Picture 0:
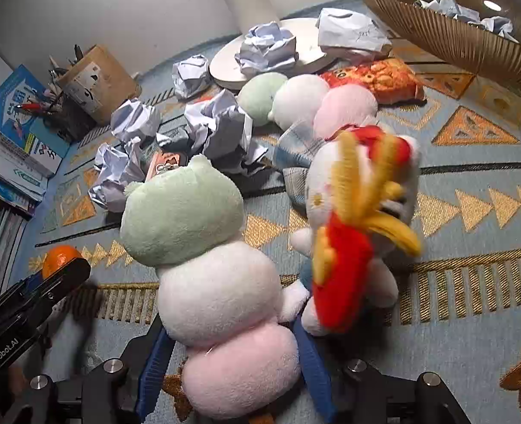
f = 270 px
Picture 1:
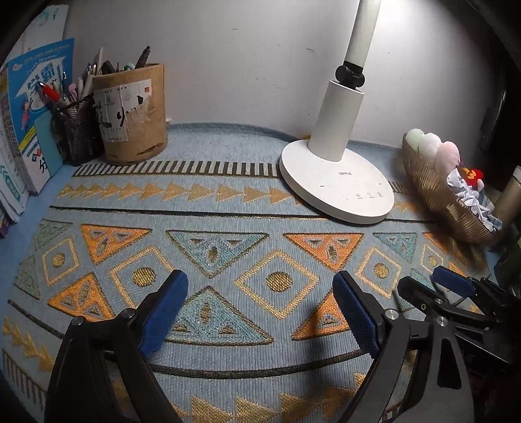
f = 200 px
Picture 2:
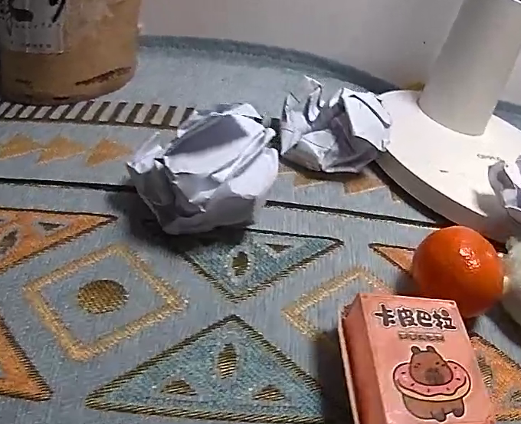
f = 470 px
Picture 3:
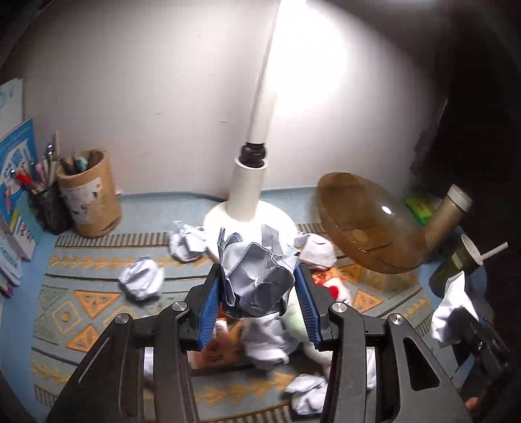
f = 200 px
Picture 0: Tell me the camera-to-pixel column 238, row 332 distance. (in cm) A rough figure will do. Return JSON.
{"estimate_cm": 9}
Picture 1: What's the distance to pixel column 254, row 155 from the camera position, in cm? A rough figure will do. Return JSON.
{"estimate_cm": 25}
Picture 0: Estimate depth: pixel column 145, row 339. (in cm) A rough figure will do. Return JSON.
{"estimate_cm": 9}
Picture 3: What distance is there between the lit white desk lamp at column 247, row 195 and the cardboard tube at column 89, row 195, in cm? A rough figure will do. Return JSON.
{"estimate_cm": 24}
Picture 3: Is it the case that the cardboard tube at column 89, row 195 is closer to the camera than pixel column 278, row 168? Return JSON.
{"estimate": true}
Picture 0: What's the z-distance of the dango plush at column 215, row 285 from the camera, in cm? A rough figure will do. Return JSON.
{"estimate_cm": 9}
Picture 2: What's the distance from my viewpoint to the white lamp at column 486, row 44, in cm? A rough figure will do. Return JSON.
{"estimate_cm": 26}
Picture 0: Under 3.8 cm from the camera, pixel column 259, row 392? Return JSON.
{"estimate": false}
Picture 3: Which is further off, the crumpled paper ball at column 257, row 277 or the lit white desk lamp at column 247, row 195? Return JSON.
{"estimate": "lit white desk lamp"}
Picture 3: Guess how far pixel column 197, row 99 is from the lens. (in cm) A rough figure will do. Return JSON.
{"estimate_cm": 25}
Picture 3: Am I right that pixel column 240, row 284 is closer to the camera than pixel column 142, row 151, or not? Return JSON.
{"estimate": true}
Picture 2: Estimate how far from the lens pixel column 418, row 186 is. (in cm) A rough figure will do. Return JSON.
{"estimate_cm": 24}
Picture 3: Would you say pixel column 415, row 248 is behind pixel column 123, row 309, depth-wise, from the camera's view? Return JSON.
{"estimate": true}
